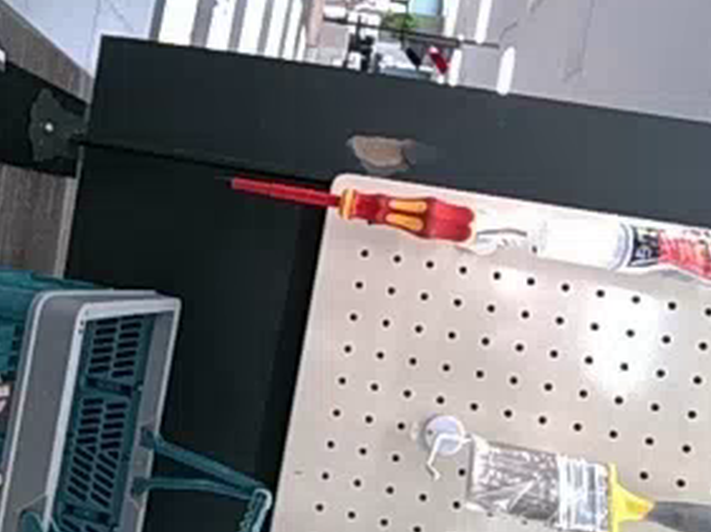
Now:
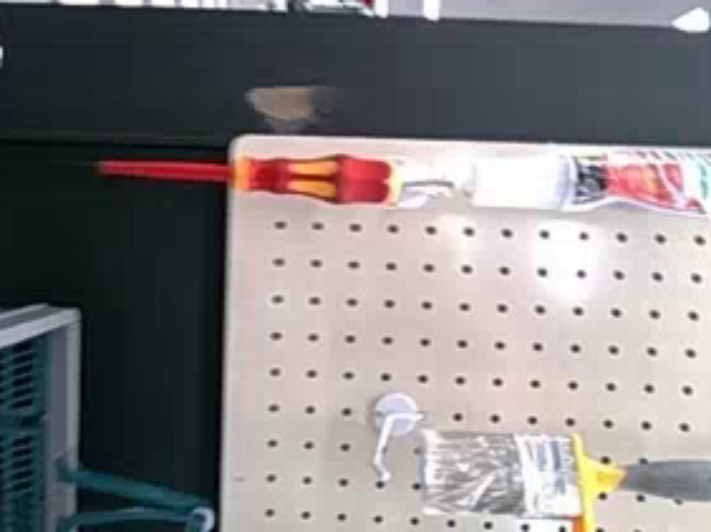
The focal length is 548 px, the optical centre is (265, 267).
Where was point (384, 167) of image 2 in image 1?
[467, 212]
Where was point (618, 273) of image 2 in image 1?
[666, 337]
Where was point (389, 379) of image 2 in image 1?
[443, 402]
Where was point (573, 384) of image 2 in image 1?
[613, 433]
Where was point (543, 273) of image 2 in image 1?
[595, 328]
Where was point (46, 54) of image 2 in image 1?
[183, 86]
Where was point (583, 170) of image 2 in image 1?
[640, 238]
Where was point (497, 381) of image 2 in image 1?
[542, 420]
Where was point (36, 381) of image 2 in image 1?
[138, 356]
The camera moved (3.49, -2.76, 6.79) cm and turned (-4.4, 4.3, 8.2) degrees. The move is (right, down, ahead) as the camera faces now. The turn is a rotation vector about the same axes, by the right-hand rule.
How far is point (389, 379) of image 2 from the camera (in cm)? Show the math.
Match in image 1: (443, 402)
Lens distortion: small
Without the rotation = (443, 402) rotated by (4.4, -4.3, -8.2) degrees = (410, 333)
Shift in y = 333 - 379 = -46 px
Pixels from centre = 333 - 267 = 66 px
Depth = (focal length * move down - pixels from centre * move ahead) / shift = (548 * (-2.76) - 66 * 6.79) / (-46) = (-1512.48 - 448.14) / (-46) = -1960.62 / (-46) = 42.6 cm
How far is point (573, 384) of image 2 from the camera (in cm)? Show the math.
Match in image 1: (613, 433)
Lens distortion: small
Without the rotation = (613, 433) rotated by (4.4, -4.3, -8.2) degrees = (569, 337)
Shift in y = 337 - 384 = -47 px
Pixels from centre = 337 - 267 = 70 px
Depth = (focal length * move down - pixels from centre * move ahead) / shift = (548 * (-2.76) - 70 * 6.79) / (-47) = (-1512.48 - 475.3) / (-47) = -1987.78 / (-47) = 42.3 cm
